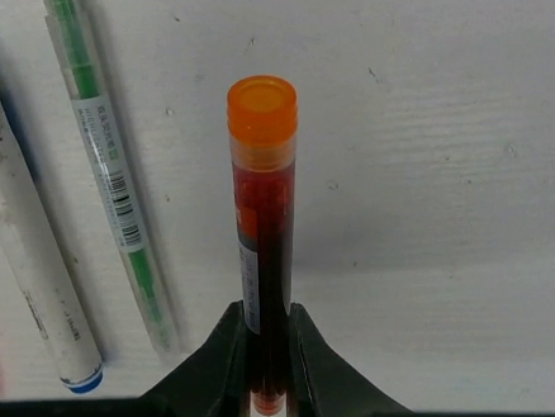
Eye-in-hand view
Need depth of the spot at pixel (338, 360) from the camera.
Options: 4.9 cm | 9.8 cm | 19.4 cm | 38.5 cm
9.8 cm
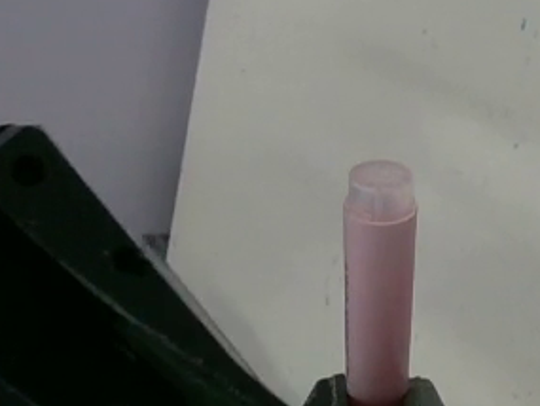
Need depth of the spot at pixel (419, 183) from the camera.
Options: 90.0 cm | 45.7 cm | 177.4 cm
45.7 cm
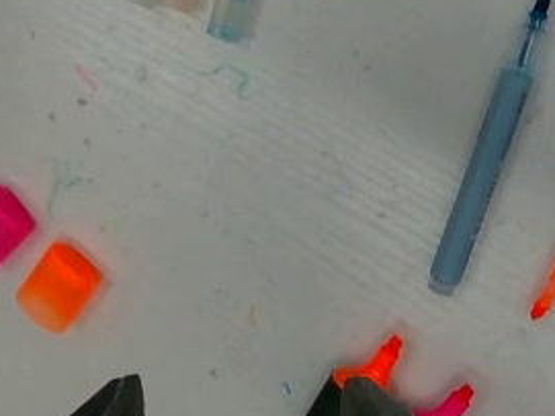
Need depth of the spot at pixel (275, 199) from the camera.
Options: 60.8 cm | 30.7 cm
30.7 cm
